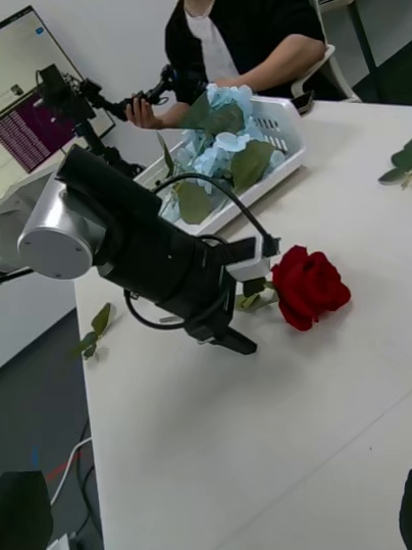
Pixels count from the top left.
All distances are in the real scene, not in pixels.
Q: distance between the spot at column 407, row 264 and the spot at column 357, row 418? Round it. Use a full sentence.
Between the spot at column 407, row 264 and the spot at column 357, row 418, the distance is 0.19 m.
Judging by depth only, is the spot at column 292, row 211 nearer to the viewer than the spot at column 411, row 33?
yes
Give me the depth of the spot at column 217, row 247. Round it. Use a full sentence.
The spot at column 217, row 247 lies at roughly 0.45 m from the camera.
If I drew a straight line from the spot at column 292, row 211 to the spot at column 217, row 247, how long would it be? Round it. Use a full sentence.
The distance separating the spot at column 292, row 211 and the spot at column 217, row 247 is roughly 0.27 m.
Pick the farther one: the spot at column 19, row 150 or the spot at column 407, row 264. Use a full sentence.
As for the spot at column 19, row 150 and the spot at column 407, row 264, the farther away is the spot at column 19, row 150.
